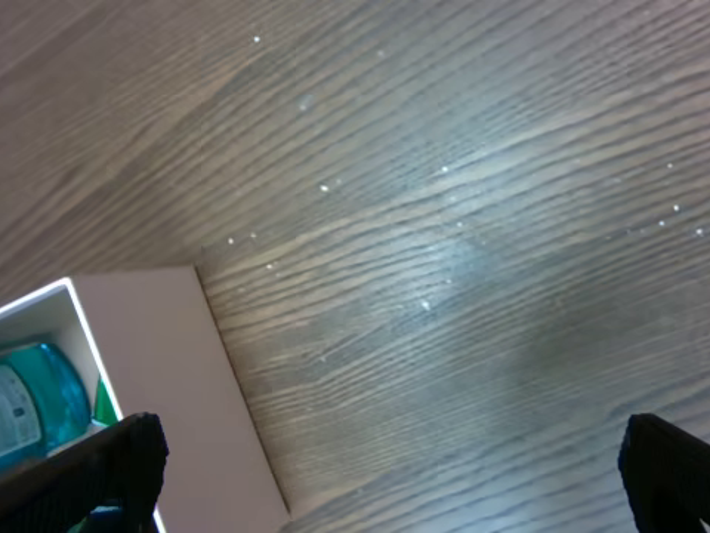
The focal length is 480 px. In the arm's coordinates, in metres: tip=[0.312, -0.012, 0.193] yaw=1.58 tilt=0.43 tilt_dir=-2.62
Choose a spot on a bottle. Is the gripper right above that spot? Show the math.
Bottle: pixel (0, 412)
Spot straight below the gripper: (461, 303)
Gap right in the image ≈ -0.286 m
Gap up in the image ≈ -0.071 m
Image right, in the arm's axes = (cos(yaw), sin(yaw)) = (cos(1.58), sin(1.58)) = (-0.009, 1.000)
Image up, in the arm's axes = (-sin(yaw), cos(yaw)) = (-1.000, -0.009)
Move = gap right × image right + gap up × image up = -0.286 × (-0.009, 1.000) + (-0.071) × (-1.000, -0.009) = (0.074, -0.285) m
Goal = tip + move = (0.312, -0.012) + (0.074, -0.285) = (0.386, -0.297) m
Length of the move = √(0.074² + (-0.285)²) = 0.294 m
Lined up (within 0.02 m)? 0.294 ≥ 0.02, so no
